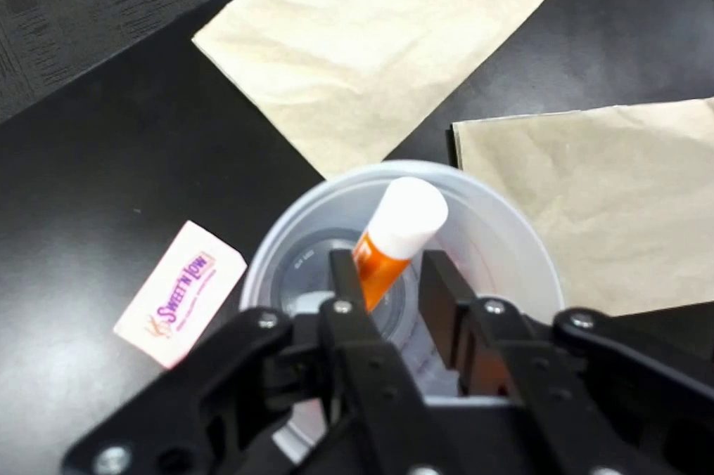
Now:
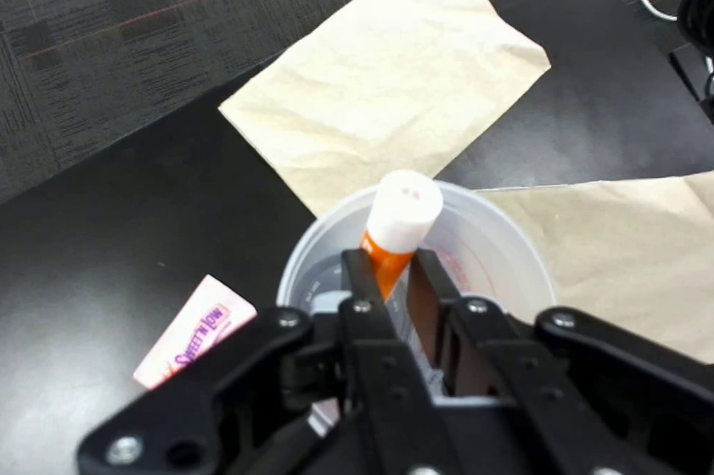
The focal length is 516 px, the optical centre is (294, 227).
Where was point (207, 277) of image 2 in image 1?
[188, 223]
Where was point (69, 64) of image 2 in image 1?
[46, 6]
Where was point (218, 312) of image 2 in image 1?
[201, 260]
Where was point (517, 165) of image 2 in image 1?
[524, 91]
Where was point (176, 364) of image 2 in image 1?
[159, 316]
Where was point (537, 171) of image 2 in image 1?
[546, 97]
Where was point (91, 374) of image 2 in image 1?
[69, 330]
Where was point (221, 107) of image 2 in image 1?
[195, 38]
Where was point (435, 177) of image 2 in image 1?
[434, 107]
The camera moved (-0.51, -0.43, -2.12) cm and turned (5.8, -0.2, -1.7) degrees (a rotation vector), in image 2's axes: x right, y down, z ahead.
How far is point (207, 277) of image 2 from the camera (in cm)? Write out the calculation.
Same point in image 1: (188, 223)
Lens distortion: small
Corrected for the turn = (188, 223) rotated by (-5.8, 0.2, 1.7) degrees = (189, 272)
Parallax in x = 189 − 207 = -18 px
Pixels from centre = 189 − 294 = -105 px
Depth = (focal length × move right − pixels from centre × move ahead) / parallax = (516 × (-0.51) − (-105) × (-2.12)) / (-18) = (-263.16 − 222.6) / (-18) = -485.76 / (-18) = 27.0 cm
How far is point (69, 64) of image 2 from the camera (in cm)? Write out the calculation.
Same point in image 1: (46, 6)
Lens distortion: small
Corrected for the turn = (46, 6) rotated by (-5.8, 0.2, 1.7) degrees = (63, 59)
Parallax in x = 63 − 69 = -6 px, too small to triangulate
Depth ≈ 122.2 cm
